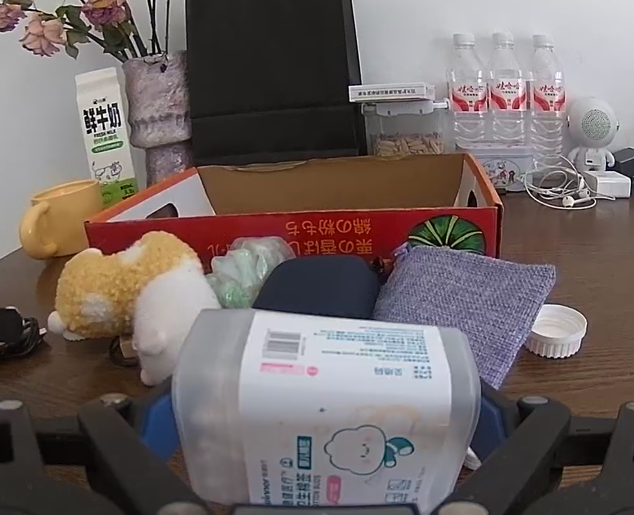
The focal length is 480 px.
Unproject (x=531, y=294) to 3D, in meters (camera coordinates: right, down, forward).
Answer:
(0.094, 0.016, 0.195)

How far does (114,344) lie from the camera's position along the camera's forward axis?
0.32m

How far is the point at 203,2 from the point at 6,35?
0.57m

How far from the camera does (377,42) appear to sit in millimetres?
706

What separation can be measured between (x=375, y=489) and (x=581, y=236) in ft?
1.37

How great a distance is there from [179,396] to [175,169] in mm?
691

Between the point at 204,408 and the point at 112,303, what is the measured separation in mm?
203

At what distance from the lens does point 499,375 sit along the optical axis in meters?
0.18

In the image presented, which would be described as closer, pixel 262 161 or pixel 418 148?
pixel 418 148

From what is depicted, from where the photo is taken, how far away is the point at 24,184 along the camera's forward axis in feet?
3.12

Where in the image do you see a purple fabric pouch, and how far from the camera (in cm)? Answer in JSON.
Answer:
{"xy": [460, 299], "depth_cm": 22.3}

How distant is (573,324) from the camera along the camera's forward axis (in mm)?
258

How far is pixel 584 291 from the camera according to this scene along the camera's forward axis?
326 mm

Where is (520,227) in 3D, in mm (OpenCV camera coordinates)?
(215, -32, 475)

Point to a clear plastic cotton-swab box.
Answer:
(324,407)

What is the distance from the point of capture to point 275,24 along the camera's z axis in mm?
630

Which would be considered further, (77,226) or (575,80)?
(575,80)

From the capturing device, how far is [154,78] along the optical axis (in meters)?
0.68

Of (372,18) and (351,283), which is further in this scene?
(372,18)
